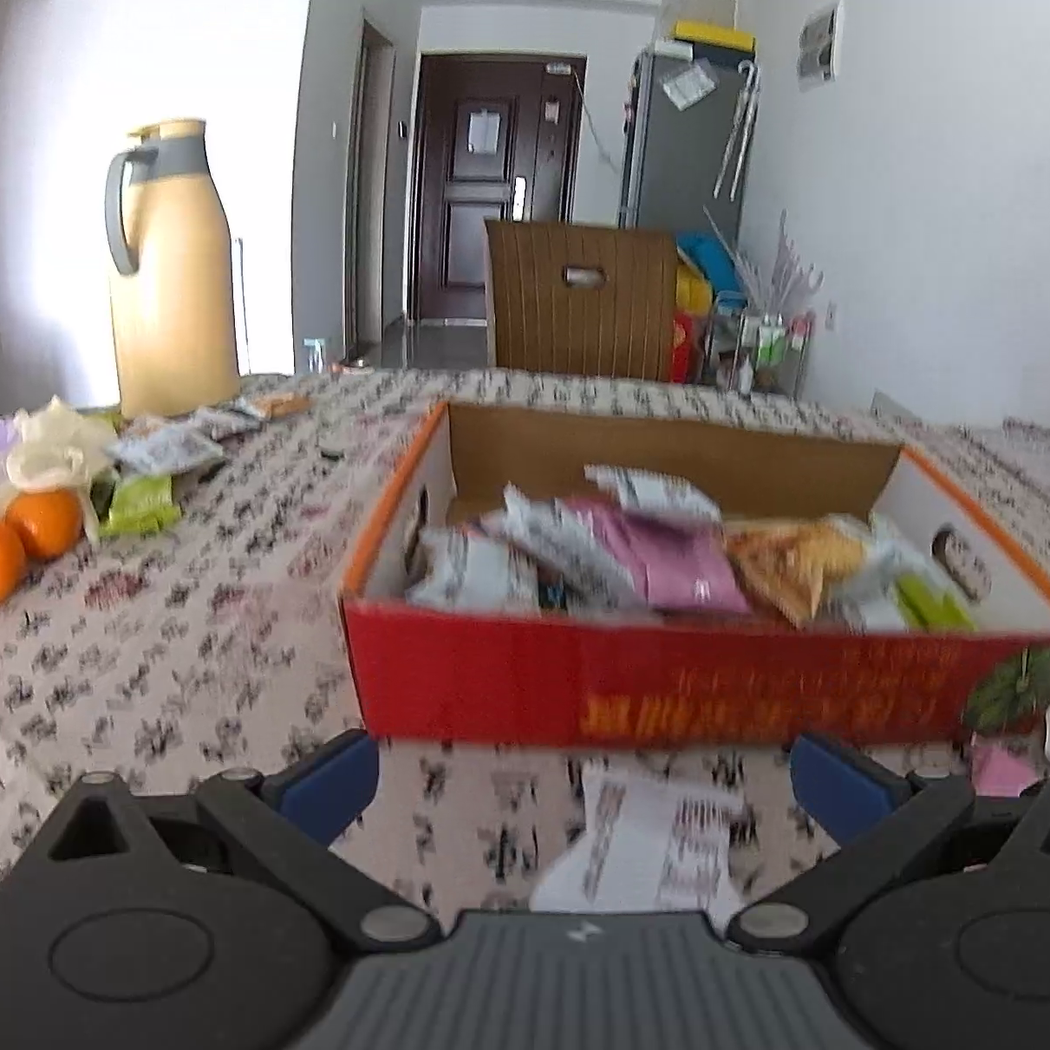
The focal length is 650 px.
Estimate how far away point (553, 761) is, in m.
0.250
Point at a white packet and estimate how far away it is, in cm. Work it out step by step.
Position in the image: (472, 571)
Endpoints: (429, 567), (536, 580)
Size in the image = sqrt((536 - 429)**2 + (580 - 567)**2) = 108 px
Real size ~ 4.4 cm
Depth = focal length * real size / size in the image = 650 * 4.4 / 108 = 26.5 cm
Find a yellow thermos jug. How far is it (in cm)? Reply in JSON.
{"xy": [165, 219], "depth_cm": 44.6}
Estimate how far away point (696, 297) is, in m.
2.480
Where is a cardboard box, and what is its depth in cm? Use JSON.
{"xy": [540, 681], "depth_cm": 22.8}
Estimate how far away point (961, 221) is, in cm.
112.5
